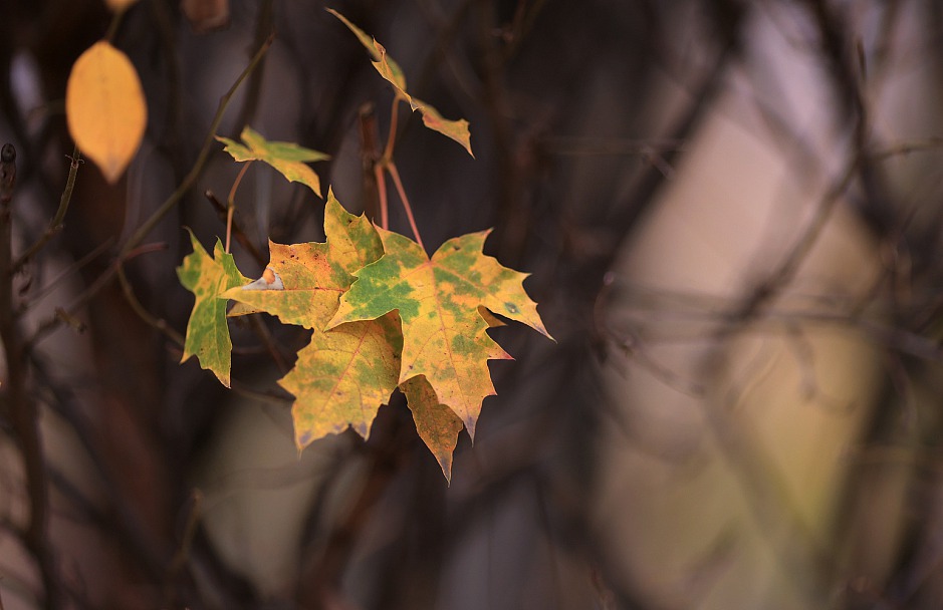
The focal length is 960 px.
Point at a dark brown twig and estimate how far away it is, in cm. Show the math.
Position in the image: (56, 218)
Opposite edges: (14, 273), (80, 155)
Span in the image = sqrt((80 - 14)**2 + (273 - 155)**2) = 135 px
Physical span ~ 5.1 cm
Distance from the camera = focal length * physical span / span in the image = 960 * 5.1 / 135 = 36.3 cm
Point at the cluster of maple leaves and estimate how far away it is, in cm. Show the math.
Position in the image: (368, 324)
Opposite edges: (184, 285), (548, 336)
Span in the image = sqrt((548 - 184)**2 + (336 - 285)**2) = 368 px
Physical span ~ 13.7 cm
Distance from the camera = focal length * physical span / span in the image = 960 * 13.7 / 368 = 35.7 cm
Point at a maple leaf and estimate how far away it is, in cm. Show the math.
Position in the image: (339, 351)
Opposite edges: (327, 193), (343, 427)
Span in the image = sqrt((343 - 327)**2 + (427 - 193)**2) = 235 px
Physical span ~ 8.7 cm
Distance from the camera = focal length * physical span / span in the image = 960 * 8.7 / 235 = 35.5 cm
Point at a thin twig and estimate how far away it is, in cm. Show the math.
Position in the image: (200, 158)
Opposite edges: (126, 252), (274, 35)
Span in the image = sqrt((274 - 126)**2 + (252 - 35)**2) = 263 px
Physical span ~ 11.0 cm
Distance from the camera = focal length * physical span / span in the image = 960 * 11.0 / 263 = 40.2 cm
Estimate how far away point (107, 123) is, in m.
0.39
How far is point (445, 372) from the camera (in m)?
0.35
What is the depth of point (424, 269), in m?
0.37
